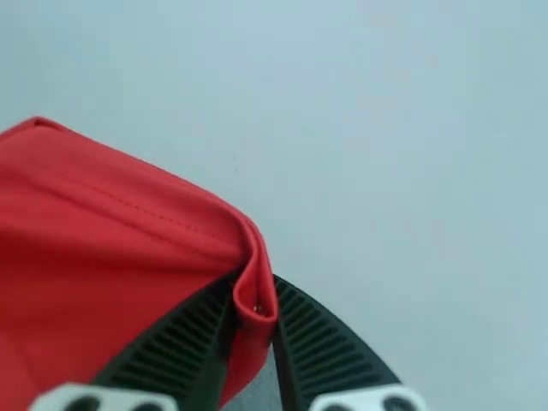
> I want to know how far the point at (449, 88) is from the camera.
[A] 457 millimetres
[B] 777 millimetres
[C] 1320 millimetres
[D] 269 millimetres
[D] 269 millimetres
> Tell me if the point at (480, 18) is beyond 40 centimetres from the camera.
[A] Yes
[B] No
[B] No
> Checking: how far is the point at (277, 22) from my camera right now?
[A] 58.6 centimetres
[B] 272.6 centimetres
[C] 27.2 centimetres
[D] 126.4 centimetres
[C] 27.2 centimetres
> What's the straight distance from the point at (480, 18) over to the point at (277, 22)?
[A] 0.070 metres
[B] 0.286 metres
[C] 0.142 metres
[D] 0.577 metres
[C] 0.142 metres
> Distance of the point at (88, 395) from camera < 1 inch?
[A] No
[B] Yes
[A] No
